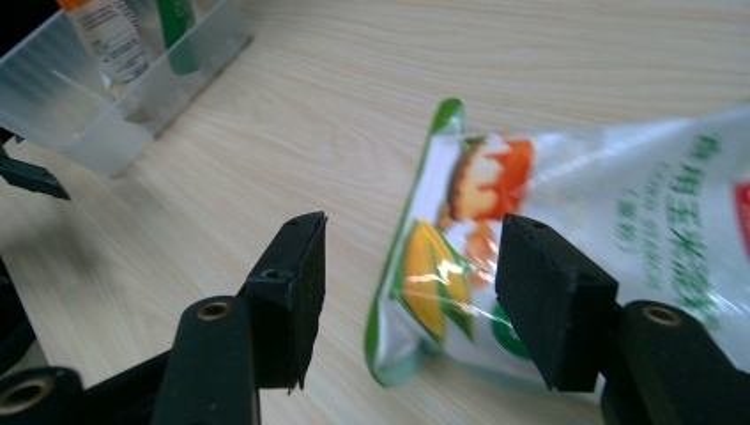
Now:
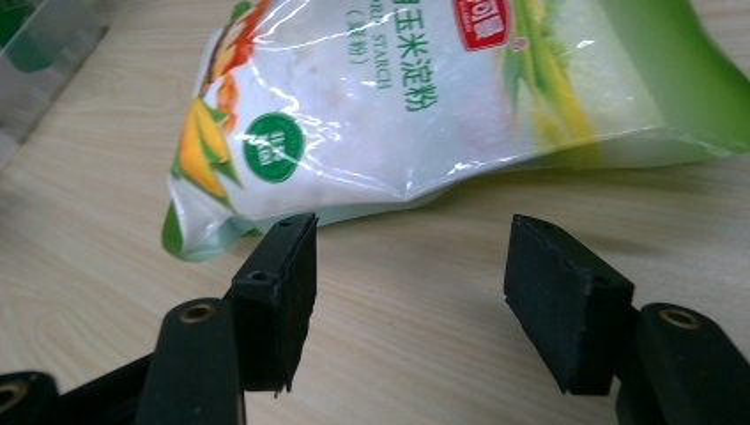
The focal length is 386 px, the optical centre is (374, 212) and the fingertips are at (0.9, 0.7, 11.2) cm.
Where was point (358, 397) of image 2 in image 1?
out of view
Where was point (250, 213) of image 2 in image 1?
[458, 357]
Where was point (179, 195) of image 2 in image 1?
[386, 313]
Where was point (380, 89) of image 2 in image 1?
[650, 289]
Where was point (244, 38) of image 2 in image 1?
[508, 189]
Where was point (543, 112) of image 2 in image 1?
out of view
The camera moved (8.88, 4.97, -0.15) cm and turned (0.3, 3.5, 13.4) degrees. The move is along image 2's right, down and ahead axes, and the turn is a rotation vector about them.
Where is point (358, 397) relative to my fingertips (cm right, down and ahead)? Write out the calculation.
Same point in image 1: out of view, so can't triangulate
Estimated depth ≈ 13.4 cm
Right of the camera = (x - centre x) × depth / focal length = (358 - 374) × 13.4 / 386 = -0.6 cm
Down from the camera = (y - centre y) × depth / focal length = (397 - 212) × 13.4 / 386 = 6.4 cm
From the fingertips = (right, down, depth) - fingertips = (-0.6, 6.4, 13.4) - (0.9, 0.7, 11.2) = (-1.5, 5.7, 2.2) cm
Between the fingers? no
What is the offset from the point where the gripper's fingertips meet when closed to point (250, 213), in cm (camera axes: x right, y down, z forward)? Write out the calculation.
Same point in image 1: (458, 357)
Lens distortion: small
Corrected for the turn = (458, 357) rotated by (-0.3, -3.5, -13.4) degrees = (465, 337)
Disparity in x = 465 - 250 = 215 px
Pixels from centre = 465 - 374 = 91 px
Depth = (focal length × move right - pixels from centre × move ahead) / disparity = (386 × 8.88 - 91 × (-0.15)) / 215 = (3427.68 - (-13.65)) / 215 = 3441.33 / 215 = 16.0 cm
Right of the camera = (x - centre x) × depth / focal length = (250 - 374) × 16.0 / 386 = -5.1 cm
Down from the camera = (y - centre y) × depth / focal length = (213 - 212) × 16.0 / 386 = 0.0 cm
From the fingertips = (right, down, depth) - fingertips = (-5.1, 0.0, 16.0) - (0.9, 0.7, 11.2) = (-6.0, -0.7, 4.8) cm
Between the fingers? no
